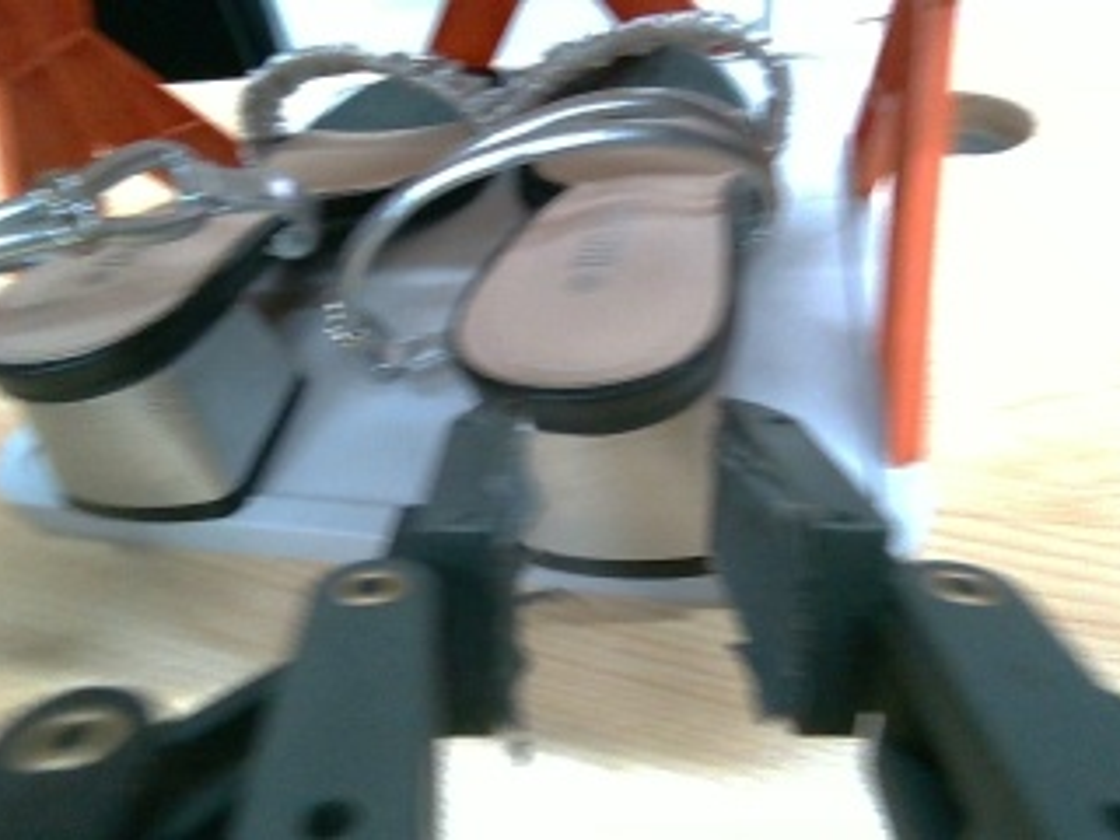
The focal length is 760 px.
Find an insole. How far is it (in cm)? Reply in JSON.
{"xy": [596, 306], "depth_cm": 14.0}
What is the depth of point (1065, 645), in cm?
6.2
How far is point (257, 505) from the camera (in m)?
0.186
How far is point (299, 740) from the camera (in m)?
0.052
